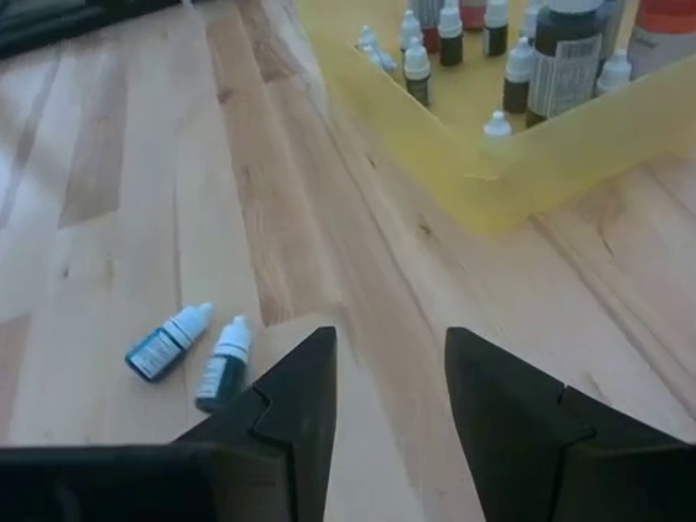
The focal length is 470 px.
**If a vertical line through the gripper splits the frame and I delete the piece lacking the white cap seen at x=521, y=64, is it the left or right piece that gets deleted?**
Left

**Which sideways direction, right or left, would bring the gripper nearer to the white cap seen at x=521, y=64 as the camera sees it?**
Right

